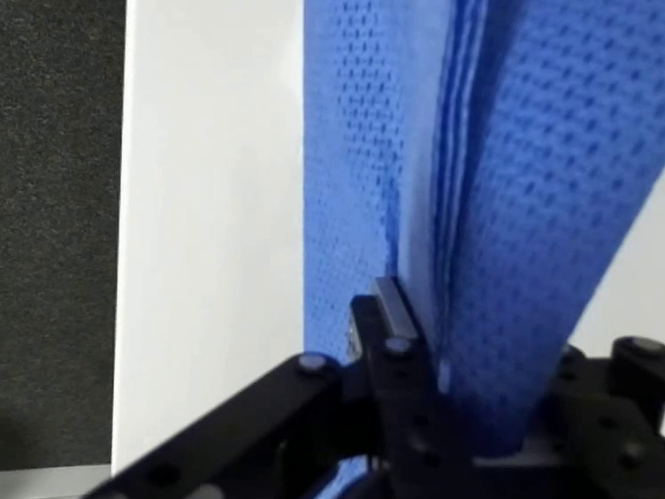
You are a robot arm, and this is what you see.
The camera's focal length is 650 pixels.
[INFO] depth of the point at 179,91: 35 centimetres
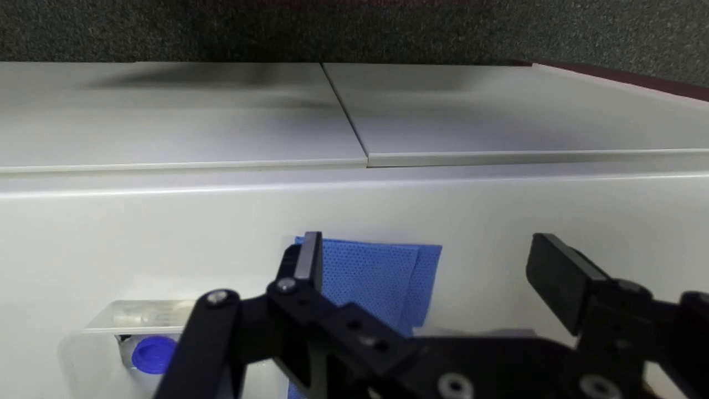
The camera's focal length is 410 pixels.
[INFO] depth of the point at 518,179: 35 centimetres
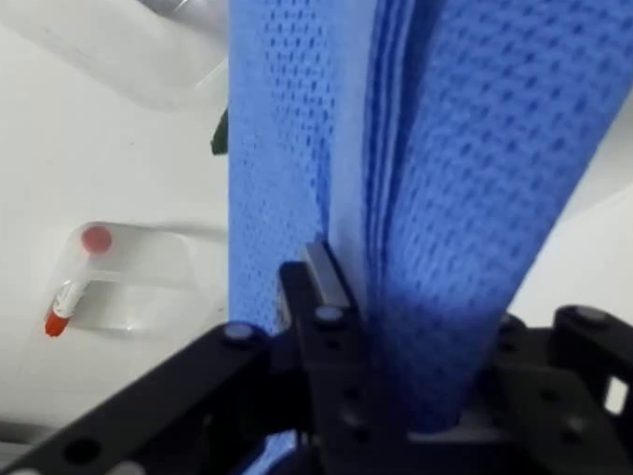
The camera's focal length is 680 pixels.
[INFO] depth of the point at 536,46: 11 centimetres
